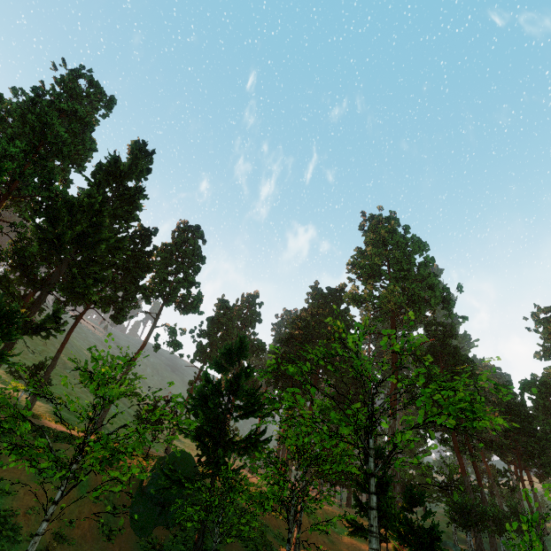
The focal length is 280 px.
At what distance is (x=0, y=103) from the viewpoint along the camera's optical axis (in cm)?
2937

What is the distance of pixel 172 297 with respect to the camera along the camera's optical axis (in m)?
35.5

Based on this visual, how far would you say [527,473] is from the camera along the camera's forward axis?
56861 mm

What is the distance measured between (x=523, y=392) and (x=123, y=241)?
64591 mm

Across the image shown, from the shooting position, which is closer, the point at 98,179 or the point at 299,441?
the point at 299,441

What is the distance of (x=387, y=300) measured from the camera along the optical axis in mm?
47200

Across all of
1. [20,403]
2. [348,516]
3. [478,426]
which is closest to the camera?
[478,426]

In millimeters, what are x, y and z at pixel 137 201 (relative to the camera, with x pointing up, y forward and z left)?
(8741, 33681, 16373)

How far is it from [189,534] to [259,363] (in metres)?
46.6

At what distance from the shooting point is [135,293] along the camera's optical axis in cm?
3680

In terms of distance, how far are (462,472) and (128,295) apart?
1888 inches

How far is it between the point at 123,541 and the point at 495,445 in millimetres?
54008

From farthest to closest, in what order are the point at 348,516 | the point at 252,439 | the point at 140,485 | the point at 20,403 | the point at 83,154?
1. the point at 83,154
2. the point at 20,403
3. the point at 140,485
4. the point at 252,439
5. the point at 348,516

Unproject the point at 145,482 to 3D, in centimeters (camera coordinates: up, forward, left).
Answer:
(-1551, 2099, 972)

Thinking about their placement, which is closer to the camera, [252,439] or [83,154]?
[252,439]

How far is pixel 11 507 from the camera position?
1406 cm

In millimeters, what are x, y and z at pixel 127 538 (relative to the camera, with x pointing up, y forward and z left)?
(-16457, 17499, 9283)

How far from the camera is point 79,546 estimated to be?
1552cm

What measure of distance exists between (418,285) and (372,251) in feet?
35.2

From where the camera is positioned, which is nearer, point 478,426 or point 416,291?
point 478,426

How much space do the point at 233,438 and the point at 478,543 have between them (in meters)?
32.6

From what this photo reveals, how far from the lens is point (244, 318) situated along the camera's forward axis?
178 ft

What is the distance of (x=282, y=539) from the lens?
2450 cm
